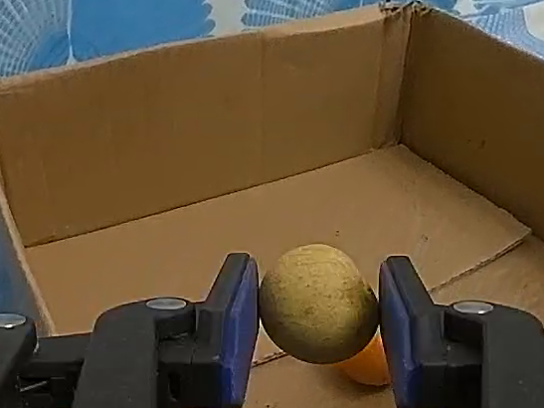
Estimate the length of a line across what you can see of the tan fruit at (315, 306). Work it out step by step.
Actual size ≈ 2.1 cm
Edge pixels: (270, 337), (361, 276)
Size in pixels = √((361 - 270)² + (337 - 276)²) = 110 px
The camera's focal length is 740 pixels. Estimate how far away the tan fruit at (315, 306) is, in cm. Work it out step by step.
Depth = focal length · actual size / size in pixels = 740 · 2.1 / 110 = 14.1 cm
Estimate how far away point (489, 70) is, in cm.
43.0
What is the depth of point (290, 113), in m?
0.452
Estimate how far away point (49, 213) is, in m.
0.388
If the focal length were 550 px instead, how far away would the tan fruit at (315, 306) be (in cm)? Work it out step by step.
Depth = focal length · actual size / size in pixels = 550 · 2.1 / 110 = 10.5 cm
